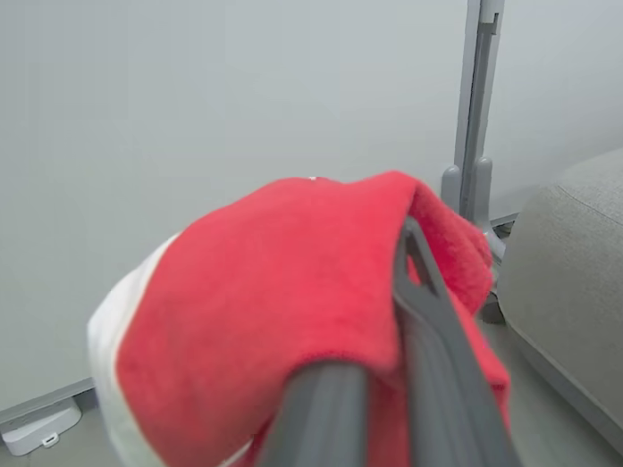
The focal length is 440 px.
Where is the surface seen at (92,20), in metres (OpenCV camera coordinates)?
(-0.221, -0.218, 0.471)

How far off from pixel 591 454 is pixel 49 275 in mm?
739

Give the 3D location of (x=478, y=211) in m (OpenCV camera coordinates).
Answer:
(0.337, -0.044, 0.842)

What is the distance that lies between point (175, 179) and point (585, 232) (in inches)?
19.88

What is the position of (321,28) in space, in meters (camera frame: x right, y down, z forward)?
(0.012, -0.266, 0.555)

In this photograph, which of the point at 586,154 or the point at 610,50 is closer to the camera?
the point at 610,50

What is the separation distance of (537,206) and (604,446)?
1.151 ft

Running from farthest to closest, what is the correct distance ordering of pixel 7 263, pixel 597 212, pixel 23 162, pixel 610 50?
pixel 610 50 > pixel 7 263 > pixel 23 162 > pixel 597 212

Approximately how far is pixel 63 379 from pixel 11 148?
0.339m

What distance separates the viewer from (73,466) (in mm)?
657

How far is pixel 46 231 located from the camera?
22.35 inches

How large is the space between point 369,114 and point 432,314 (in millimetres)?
614

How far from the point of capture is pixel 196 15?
0.500m

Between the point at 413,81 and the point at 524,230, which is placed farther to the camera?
the point at 413,81

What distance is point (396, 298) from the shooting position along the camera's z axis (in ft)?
0.244

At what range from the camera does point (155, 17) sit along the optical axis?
0.488 metres

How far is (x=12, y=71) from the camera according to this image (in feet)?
1.548

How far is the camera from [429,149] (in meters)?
0.728

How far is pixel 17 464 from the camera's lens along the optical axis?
66.9 cm

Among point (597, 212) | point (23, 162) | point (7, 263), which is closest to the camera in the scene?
point (597, 212)

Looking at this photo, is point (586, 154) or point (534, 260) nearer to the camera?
point (534, 260)

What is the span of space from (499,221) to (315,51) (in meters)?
0.575

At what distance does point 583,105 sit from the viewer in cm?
82.5
